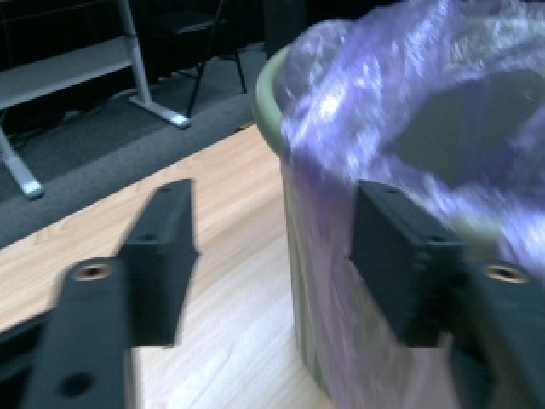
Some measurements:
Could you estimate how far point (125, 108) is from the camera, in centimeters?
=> Approx. 203.2 centimeters.
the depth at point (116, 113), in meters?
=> Approx. 1.987 meters.
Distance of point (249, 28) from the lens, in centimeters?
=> Approx. 246.0 centimeters.
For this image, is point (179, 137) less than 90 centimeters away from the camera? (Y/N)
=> N.
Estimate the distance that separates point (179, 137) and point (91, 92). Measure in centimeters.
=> Approx. 65.6 centimeters.
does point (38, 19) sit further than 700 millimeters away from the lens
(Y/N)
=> Y.
